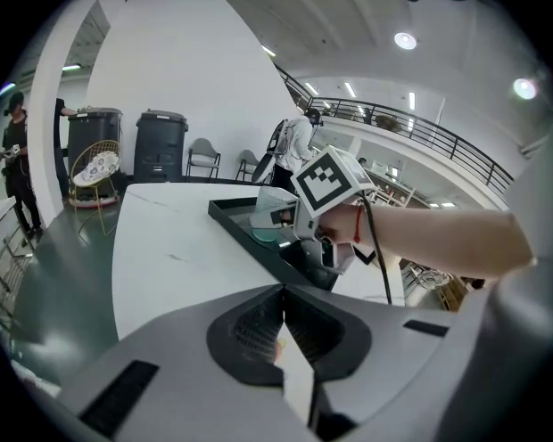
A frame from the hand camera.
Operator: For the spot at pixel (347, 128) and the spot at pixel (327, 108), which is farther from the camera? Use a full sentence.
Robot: Ranking the spot at pixel (347, 128) and the spot at pixel (327, 108) by depth, the farther comes out as the spot at pixel (327, 108).
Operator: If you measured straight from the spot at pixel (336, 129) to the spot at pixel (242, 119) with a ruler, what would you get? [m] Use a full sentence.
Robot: The Euclidean distance from the spot at pixel (336, 129) to the spot at pixel (242, 119) measures 3.29 m.
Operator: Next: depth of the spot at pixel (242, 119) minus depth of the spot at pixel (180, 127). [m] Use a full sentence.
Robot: Relative to the spot at pixel (180, 127), the spot at pixel (242, 119) is further back by 0.98 m.
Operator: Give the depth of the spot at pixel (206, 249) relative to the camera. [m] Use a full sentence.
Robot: The distance from the camera to the spot at pixel (206, 249) is 0.21 m.
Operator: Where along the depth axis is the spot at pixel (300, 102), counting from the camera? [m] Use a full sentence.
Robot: The camera is separated from the spot at pixel (300, 102) by 4.33 m.
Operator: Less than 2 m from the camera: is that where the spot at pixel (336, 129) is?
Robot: no
